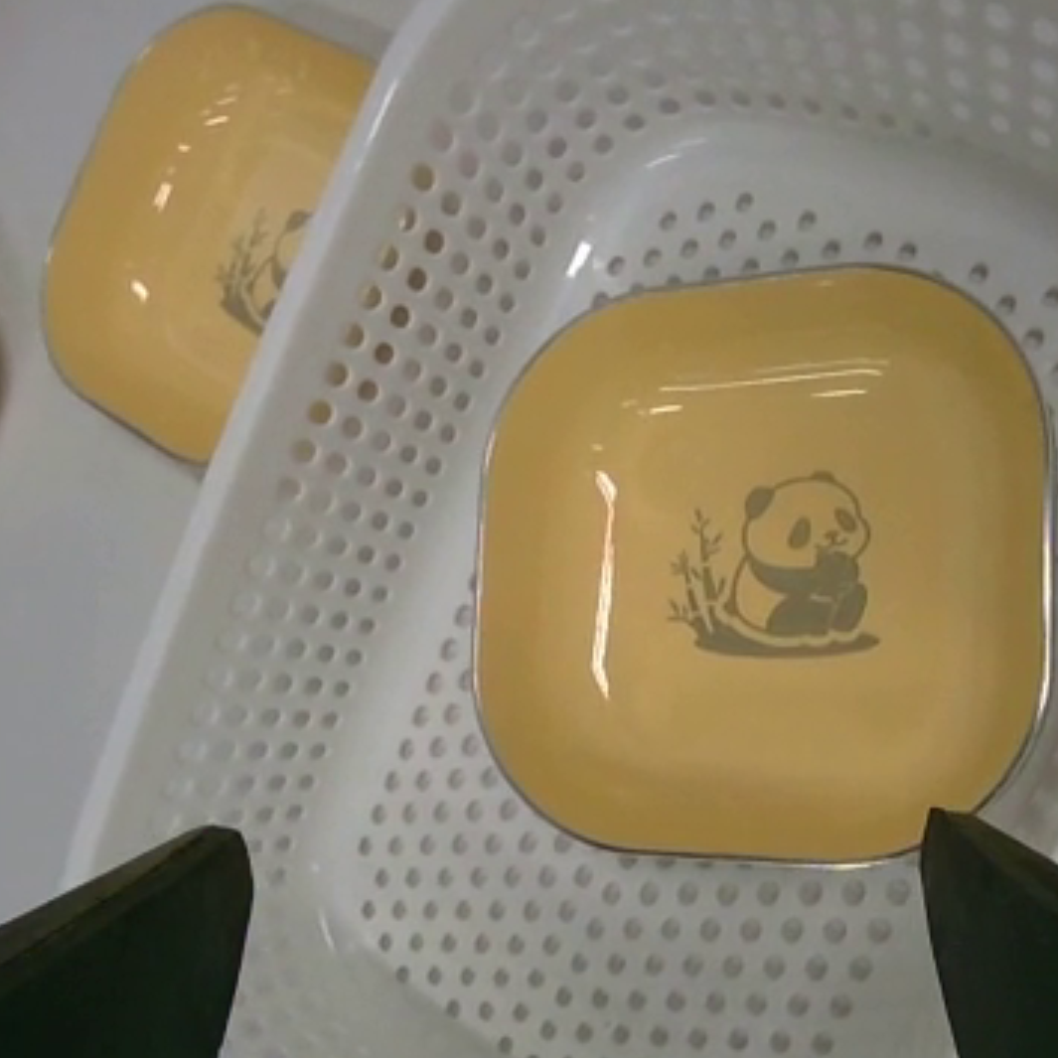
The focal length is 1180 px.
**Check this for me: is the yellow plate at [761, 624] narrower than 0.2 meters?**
Yes.

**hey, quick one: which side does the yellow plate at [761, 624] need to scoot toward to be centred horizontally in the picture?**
left

